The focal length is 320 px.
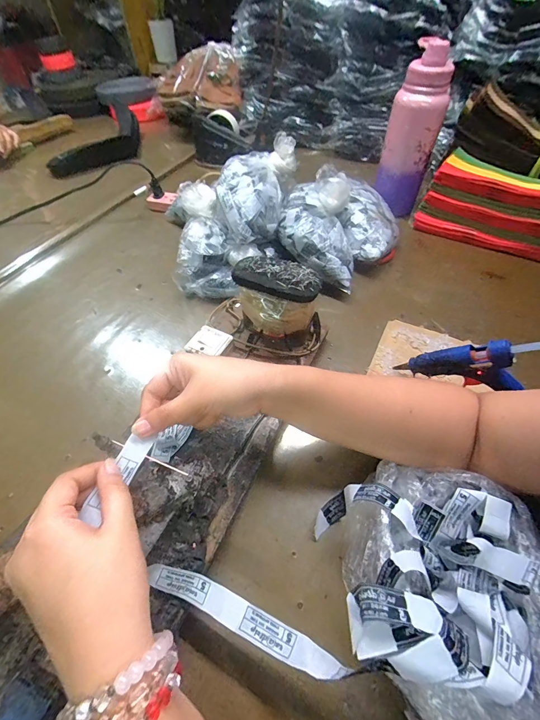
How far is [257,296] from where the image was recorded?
37.8cm

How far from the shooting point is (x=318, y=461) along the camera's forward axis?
35.8 centimetres

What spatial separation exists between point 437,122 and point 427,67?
82mm

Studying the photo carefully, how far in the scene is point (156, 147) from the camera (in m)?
0.998

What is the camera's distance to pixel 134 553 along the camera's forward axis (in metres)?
0.198

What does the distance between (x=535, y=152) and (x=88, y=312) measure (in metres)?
0.827

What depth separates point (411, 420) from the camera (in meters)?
0.286

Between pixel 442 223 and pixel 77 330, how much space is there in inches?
26.78

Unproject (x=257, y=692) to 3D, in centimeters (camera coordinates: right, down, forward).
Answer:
(-0.9, 25.9, 24.8)

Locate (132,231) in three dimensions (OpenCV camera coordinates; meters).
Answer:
(-0.285, -0.266, 0.661)

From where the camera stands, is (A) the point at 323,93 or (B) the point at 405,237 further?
(A) the point at 323,93

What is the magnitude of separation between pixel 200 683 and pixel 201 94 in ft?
3.755

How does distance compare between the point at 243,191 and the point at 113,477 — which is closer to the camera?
the point at 113,477

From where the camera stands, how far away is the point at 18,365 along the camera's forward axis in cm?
45.0

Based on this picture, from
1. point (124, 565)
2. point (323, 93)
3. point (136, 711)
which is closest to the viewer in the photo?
point (136, 711)

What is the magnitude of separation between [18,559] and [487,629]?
290 mm

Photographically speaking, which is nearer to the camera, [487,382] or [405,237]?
[487,382]

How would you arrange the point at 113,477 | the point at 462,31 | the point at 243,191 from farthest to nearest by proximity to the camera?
the point at 462,31, the point at 243,191, the point at 113,477

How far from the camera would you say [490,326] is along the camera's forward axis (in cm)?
48.8

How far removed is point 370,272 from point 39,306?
562mm

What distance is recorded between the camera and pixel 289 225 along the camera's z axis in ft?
1.694

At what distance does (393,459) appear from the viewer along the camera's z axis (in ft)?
1.010

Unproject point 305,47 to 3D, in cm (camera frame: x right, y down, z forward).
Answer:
(8.6, -75.5, 77.1)
